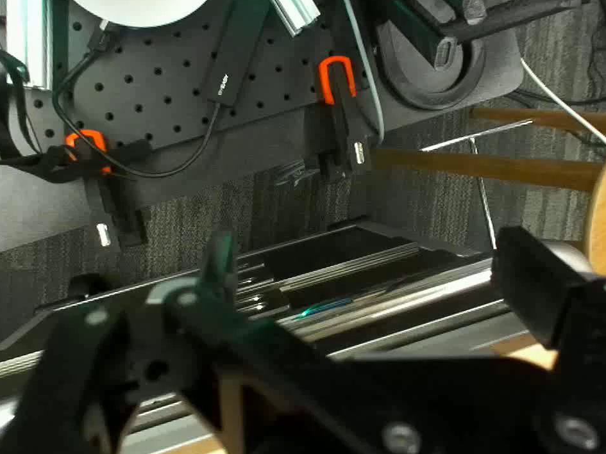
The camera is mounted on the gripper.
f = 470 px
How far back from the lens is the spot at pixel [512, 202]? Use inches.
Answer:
60.8 inches
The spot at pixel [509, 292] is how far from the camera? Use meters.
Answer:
0.152 meters
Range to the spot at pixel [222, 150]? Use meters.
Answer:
0.440 meters
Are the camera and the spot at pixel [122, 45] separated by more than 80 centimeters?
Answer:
no
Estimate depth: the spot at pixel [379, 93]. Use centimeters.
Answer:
46.7 centimeters
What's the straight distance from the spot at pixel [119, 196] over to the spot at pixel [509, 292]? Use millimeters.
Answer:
362 millimeters
